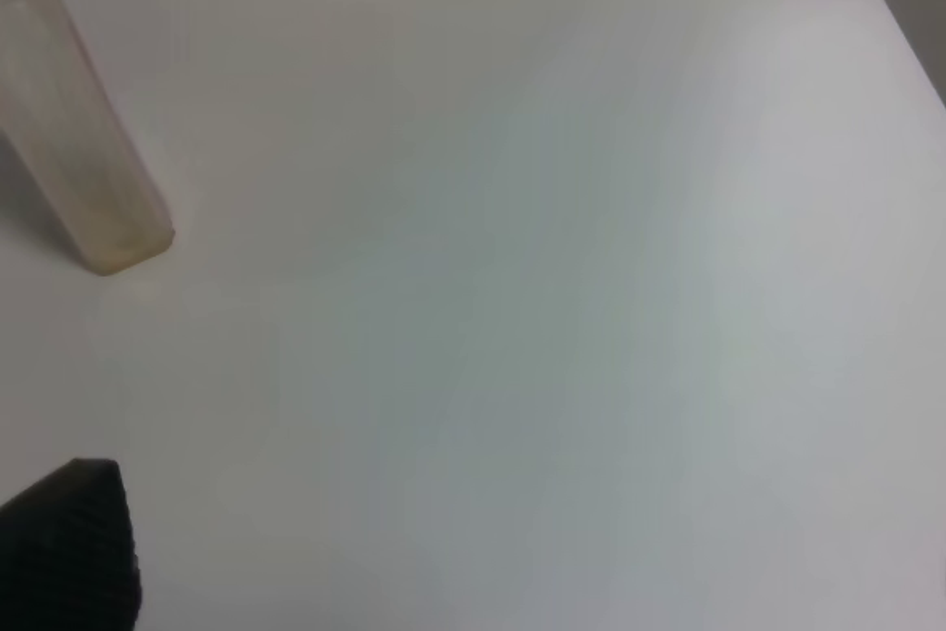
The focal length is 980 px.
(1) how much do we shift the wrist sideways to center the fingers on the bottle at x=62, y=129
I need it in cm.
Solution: Left: 20.6cm
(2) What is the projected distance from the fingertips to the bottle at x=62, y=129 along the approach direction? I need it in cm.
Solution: 33.9cm
